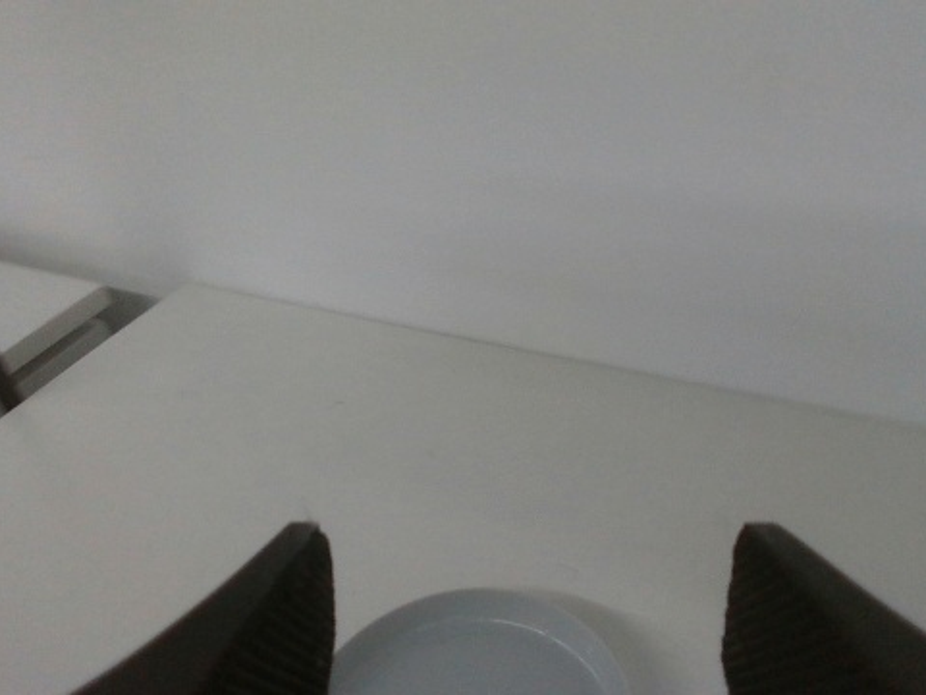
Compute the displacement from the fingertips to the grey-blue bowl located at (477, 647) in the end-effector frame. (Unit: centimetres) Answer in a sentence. It's 1.4 cm to the left, 27.9 cm down and 32.7 cm forward.
